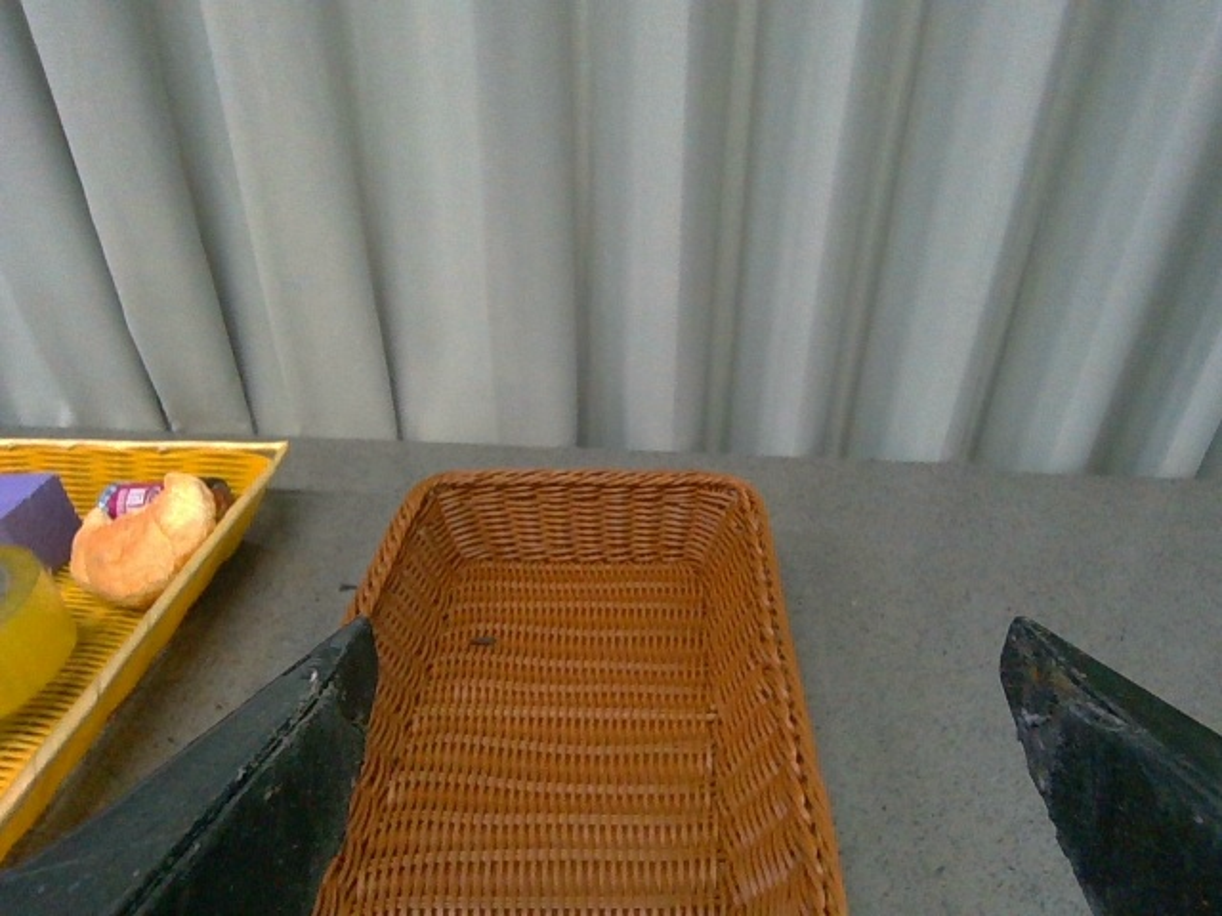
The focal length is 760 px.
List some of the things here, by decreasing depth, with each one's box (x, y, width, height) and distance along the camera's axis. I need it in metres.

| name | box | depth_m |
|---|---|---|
| purple box | [0, 473, 80, 98] | 0.529 |
| orange plush toy | [71, 471, 147, 138] | 0.488 |
| yellow cylindrical container | [0, 546, 76, 172] | 0.449 |
| brown wicker basket | [315, 471, 531, 443] | 0.441 |
| yellow plastic basket | [0, 439, 286, 418] | 0.366 |

